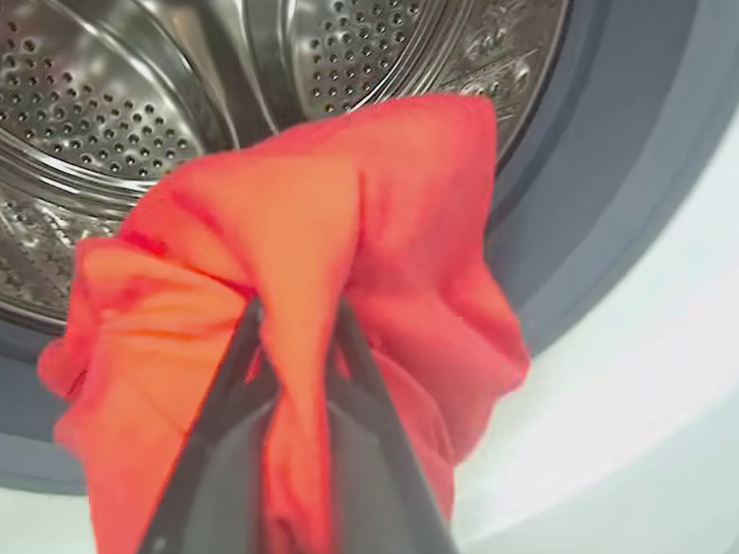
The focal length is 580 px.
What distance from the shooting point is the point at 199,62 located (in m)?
0.497

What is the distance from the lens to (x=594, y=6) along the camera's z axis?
0.223 meters

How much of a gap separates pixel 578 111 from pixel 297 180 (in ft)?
0.565

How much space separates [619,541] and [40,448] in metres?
0.318

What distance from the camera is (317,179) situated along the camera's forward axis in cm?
10.7

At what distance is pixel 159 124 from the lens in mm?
516

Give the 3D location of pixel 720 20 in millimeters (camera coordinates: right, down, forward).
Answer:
(100, -73, 172)

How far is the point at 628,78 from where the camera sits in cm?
21.3

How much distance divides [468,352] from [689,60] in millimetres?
117

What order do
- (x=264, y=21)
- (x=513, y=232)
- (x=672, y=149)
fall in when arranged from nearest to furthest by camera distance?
(x=672, y=149)
(x=513, y=232)
(x=264, y=21)

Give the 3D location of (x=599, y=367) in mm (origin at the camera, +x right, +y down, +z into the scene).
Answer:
(101, 40, 267)

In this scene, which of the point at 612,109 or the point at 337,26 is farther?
the point at 337,26

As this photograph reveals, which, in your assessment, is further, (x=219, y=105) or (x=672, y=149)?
(x=219, y=105)

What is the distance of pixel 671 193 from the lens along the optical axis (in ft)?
0.668

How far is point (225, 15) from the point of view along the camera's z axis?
480 millimetres

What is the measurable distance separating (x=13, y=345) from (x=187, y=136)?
1.094 ft

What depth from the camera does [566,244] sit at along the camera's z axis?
0.234 m

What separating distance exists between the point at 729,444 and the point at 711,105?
190 mm

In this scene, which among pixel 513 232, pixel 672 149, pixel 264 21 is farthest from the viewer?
pixel 264 21

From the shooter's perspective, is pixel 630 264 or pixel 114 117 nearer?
pixel 630 264

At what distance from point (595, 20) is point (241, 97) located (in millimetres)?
369

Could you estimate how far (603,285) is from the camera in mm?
226

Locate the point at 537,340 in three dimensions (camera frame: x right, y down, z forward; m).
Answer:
(0.066, 0.026, 0.238)
